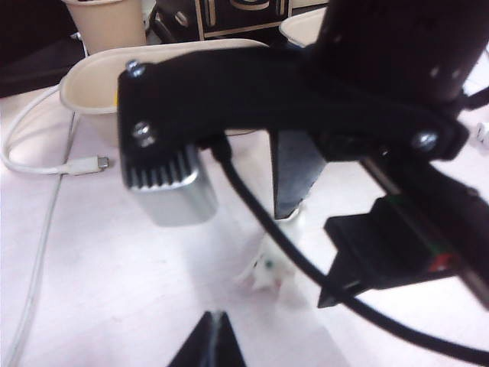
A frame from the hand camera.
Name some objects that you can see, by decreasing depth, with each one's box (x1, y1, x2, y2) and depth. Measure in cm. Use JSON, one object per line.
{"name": "black box", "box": [157, 0, 292, 41], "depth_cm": 37.8}
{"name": "beige paper cup", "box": [63, 0, 146, 54], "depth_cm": 32.4}
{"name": "small white plush toy", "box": [235, 204, 306, 290], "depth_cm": 21.2}

